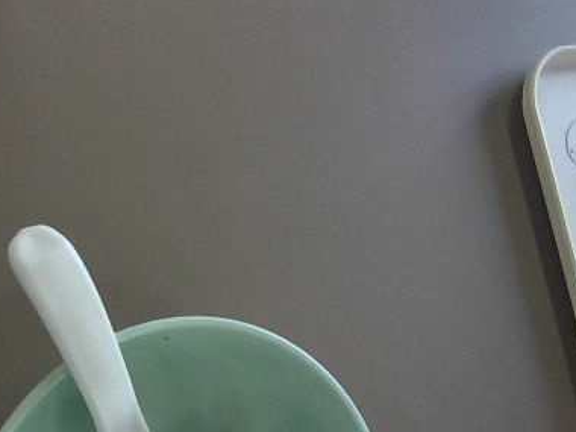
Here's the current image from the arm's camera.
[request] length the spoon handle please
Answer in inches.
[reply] 2.7 inches
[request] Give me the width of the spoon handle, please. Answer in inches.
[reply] 0.7 inches
